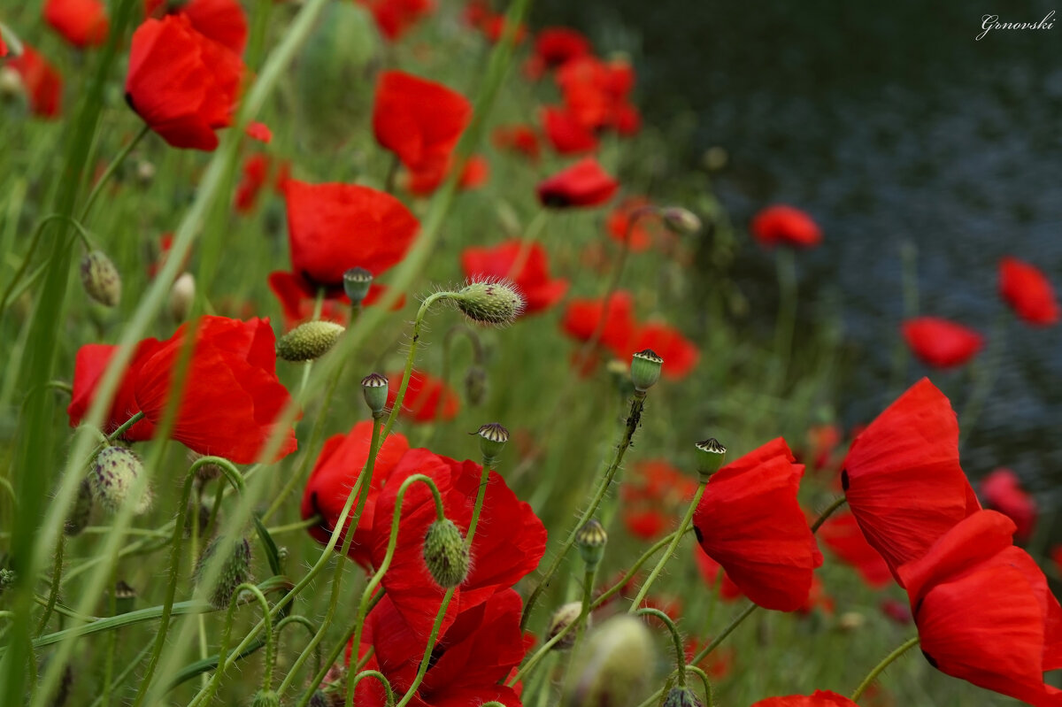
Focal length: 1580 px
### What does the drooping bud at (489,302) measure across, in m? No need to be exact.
0.01 m.

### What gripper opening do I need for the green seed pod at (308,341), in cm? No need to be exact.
1 cm.

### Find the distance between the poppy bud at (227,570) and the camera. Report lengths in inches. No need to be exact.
16 in.

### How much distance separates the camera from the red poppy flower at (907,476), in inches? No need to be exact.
18 in.

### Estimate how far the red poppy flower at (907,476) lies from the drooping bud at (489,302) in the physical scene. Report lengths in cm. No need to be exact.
14 cm.

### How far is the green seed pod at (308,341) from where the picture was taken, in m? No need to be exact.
0.46 m.

